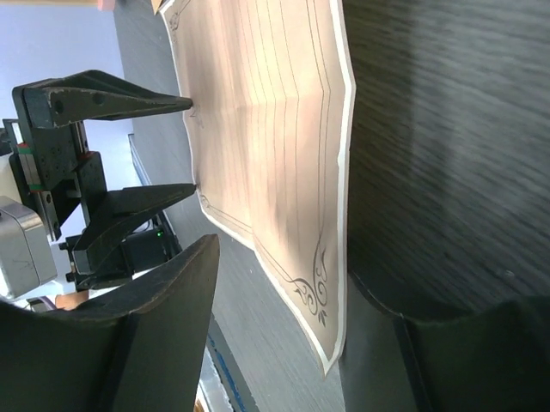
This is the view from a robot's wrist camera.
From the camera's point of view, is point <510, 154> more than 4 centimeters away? yes
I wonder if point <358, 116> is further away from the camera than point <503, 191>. yes
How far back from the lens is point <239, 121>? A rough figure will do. 21 centimeters
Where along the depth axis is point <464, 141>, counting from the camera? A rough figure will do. 9 centimeters
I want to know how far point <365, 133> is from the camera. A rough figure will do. 12 centimeters
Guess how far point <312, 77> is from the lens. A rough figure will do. 13 centimeters
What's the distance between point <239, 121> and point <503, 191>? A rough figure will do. 16 centimeters
